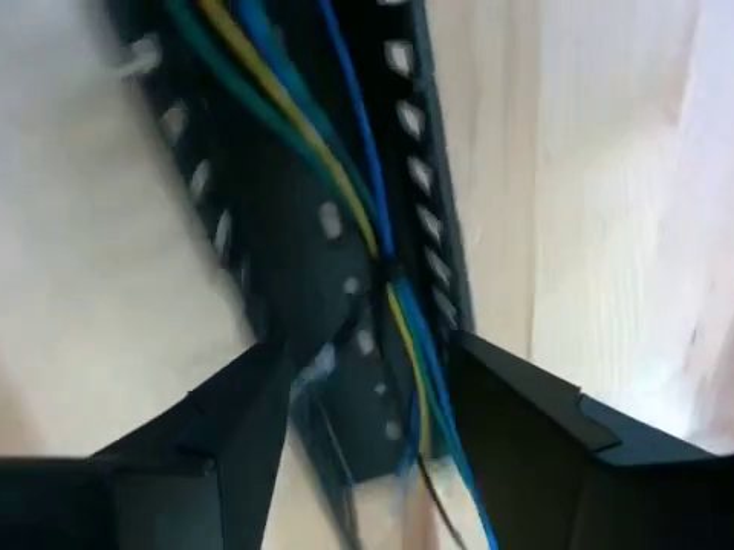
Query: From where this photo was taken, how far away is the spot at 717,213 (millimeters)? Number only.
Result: 182
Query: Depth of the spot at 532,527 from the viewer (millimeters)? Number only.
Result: 74
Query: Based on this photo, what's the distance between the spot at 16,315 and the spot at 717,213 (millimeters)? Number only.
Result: 238
